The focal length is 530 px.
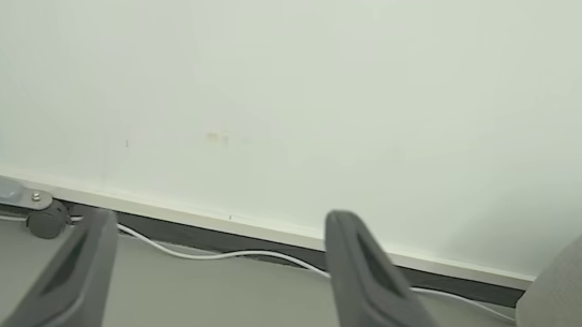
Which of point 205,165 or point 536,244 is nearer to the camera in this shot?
point 205,165

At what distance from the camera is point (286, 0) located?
1.965 ft

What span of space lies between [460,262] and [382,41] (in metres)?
0.387

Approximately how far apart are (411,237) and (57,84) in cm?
53.9

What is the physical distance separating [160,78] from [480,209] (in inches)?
19.15

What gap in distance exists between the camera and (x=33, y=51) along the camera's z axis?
1.909 feet

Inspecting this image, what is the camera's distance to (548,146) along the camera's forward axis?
2.457ft

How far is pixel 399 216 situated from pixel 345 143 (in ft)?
0.494

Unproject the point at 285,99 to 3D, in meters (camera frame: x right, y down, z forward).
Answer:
(-0.008, -0.079, 0.662)

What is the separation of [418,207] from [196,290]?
33.4 cm

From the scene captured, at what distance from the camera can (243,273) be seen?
744 millimetres

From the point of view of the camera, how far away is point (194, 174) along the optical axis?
27.60 inches

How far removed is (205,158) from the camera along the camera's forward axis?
2.259 feet

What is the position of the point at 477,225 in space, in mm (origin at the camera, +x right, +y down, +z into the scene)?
(267, 92, 809)

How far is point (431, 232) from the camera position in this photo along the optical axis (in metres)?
0.806

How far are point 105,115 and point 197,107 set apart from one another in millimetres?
117

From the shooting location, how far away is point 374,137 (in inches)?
27.85

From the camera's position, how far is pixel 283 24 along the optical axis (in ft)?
2.009

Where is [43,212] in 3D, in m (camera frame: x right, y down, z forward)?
(-0.326, 0.064, 0.650)
